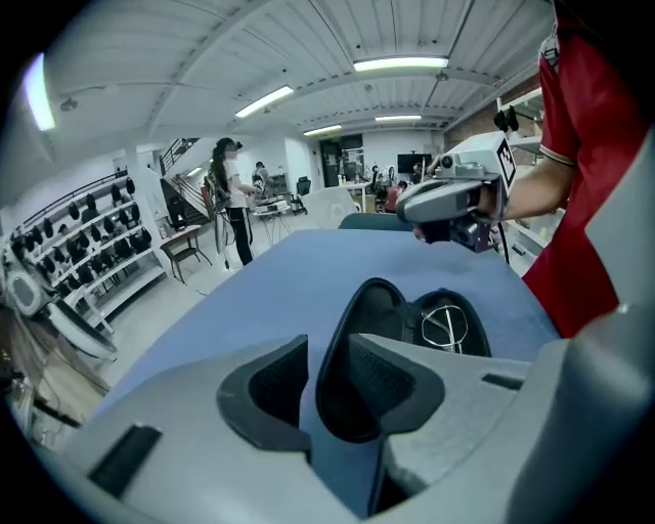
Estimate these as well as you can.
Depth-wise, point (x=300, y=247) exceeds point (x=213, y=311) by 20.0 centimetres.
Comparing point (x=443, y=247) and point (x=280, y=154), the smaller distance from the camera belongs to point (x=443, y=247).
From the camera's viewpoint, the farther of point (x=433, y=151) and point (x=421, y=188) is point (x=433, y=151).
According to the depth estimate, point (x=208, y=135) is 260.9 centimetres from the camera.
